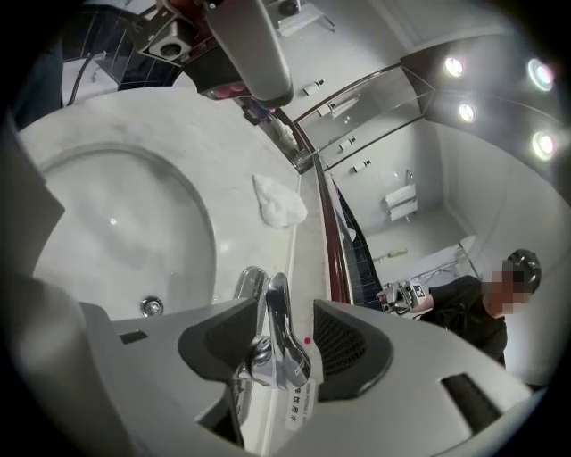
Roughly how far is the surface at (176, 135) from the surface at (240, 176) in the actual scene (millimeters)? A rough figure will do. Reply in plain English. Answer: approx 174 millimeters
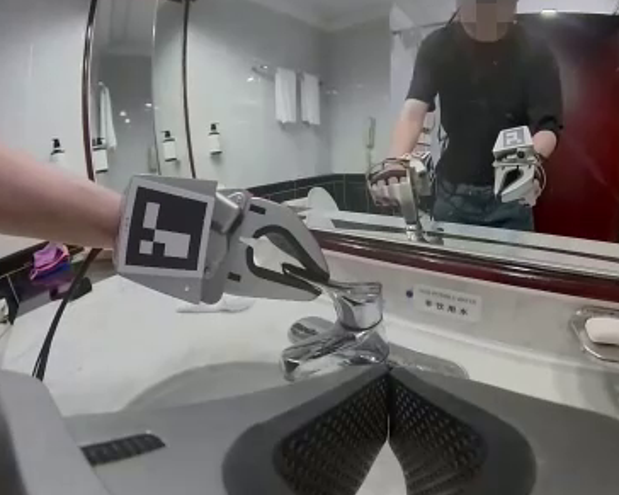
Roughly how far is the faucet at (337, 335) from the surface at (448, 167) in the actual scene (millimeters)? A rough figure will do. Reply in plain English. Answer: approx 825 millimeters
